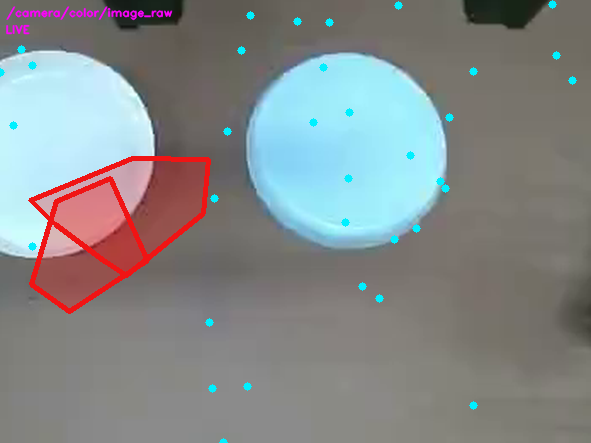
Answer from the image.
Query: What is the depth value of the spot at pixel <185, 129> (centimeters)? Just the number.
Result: 58.6
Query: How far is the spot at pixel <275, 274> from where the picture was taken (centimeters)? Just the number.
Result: 56.7
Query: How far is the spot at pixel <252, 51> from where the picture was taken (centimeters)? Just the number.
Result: 60.8
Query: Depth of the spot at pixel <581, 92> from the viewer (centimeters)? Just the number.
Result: 63.2
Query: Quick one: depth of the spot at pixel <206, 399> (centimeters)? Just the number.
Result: 54.0
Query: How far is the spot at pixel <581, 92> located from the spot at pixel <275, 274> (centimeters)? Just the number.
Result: 34.2
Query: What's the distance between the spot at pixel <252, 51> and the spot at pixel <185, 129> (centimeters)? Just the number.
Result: 9.7
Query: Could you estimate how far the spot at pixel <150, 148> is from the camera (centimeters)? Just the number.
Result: 56.4
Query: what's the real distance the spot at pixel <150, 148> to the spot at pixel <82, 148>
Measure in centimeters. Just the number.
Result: 6.1
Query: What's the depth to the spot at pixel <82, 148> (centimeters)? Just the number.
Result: 56.9
